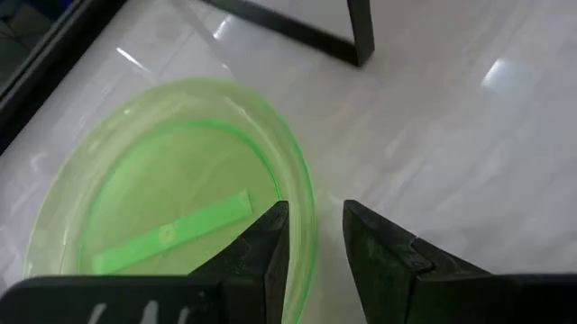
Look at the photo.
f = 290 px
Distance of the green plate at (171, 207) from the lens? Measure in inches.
6.1
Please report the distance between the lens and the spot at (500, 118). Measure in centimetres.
11.5
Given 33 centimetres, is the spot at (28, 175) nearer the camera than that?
Yes.
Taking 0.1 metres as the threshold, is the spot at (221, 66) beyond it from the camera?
Yes.
